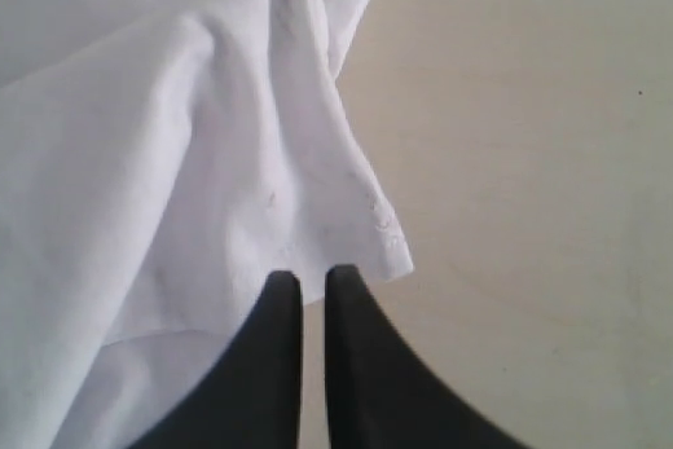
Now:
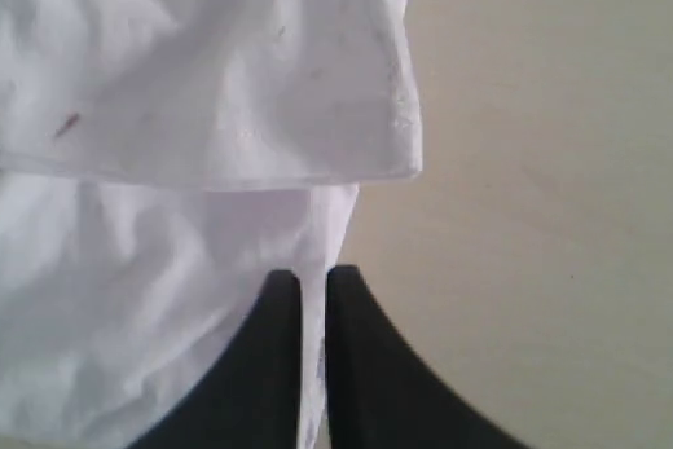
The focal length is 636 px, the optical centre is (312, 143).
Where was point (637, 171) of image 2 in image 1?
[550, 260]
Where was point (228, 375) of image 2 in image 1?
on the gripper
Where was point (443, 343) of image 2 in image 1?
hidden
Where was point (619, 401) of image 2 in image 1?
out of view
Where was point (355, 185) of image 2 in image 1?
hidden
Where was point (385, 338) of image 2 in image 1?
on the gripper
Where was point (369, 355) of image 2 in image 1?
on the gripper
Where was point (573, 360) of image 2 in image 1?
out of view
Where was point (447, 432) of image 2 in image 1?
on the gripper
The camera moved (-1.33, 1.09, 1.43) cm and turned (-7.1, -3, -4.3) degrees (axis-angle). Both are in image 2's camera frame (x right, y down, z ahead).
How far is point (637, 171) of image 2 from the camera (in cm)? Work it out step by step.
Match in image 1: (550, 260)
Lens distortion: small
Without the rotation = (550, 260) rotated by (7.1, 3, 4.3) degrees = (578, 200)
Disparity in x = 578 − 637 = -59 px
Pixels from centre = 578 − 312 = 266 px
Depth = (focal length × move right − pixels from centre × move ahead) / disparity = (636 × (-1.33) − 266 × 1.43) / (-59) = (-845.88 − 380.38) / (-59) = -1226.26 / (-59) = 20.8 cm
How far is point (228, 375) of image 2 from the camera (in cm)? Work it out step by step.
Match in image 1: it moves with the camera, so can't triangulate
Depth by eye ≈ 8.1 cm
